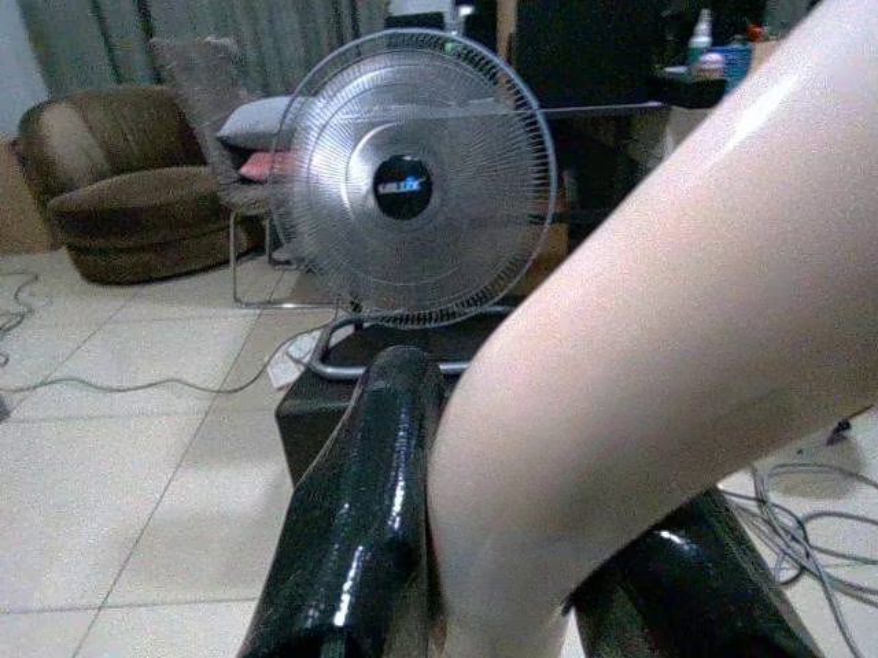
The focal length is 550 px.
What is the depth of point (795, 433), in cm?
6.4
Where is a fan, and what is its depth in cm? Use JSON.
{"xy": [413, 184], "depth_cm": 83.2}
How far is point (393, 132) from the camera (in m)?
0.832
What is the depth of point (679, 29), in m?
1.109
